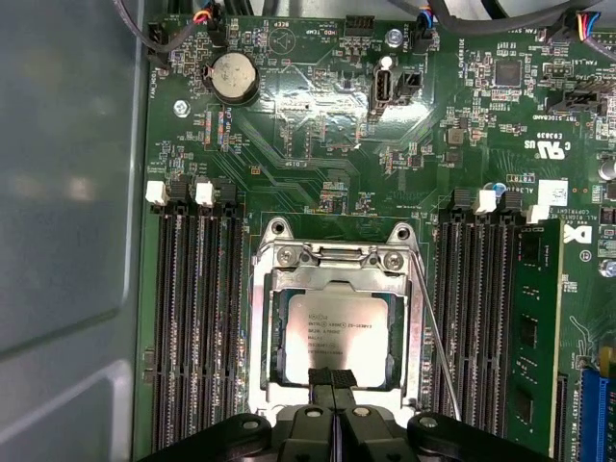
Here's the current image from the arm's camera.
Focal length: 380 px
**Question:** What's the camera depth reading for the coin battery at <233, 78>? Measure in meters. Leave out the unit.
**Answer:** 0.166

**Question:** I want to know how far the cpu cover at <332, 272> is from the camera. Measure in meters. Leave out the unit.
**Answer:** 0.164

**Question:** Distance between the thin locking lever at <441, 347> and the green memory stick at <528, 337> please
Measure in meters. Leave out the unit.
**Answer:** 0.035

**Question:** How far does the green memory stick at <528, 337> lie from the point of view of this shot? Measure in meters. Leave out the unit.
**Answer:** 0.151

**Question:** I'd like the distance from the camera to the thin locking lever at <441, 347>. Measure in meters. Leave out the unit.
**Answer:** 0.167

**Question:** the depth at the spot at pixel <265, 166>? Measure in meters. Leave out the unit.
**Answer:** 0.172

